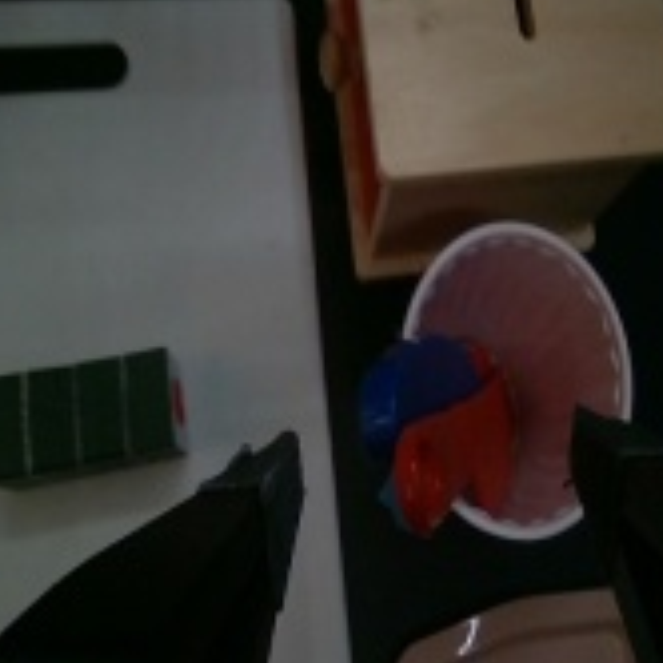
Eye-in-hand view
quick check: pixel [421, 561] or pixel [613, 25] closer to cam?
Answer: Pixel [613, 25].
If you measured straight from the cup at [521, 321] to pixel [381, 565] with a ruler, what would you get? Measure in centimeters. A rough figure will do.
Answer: Approximately 13 centimeters.
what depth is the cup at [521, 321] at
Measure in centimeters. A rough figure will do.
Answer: Approximately 32 centimeters.
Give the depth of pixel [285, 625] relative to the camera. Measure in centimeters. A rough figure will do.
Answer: Approximately 33 centimeters.
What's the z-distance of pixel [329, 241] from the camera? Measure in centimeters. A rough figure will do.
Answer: Approximately 38 centimeters.
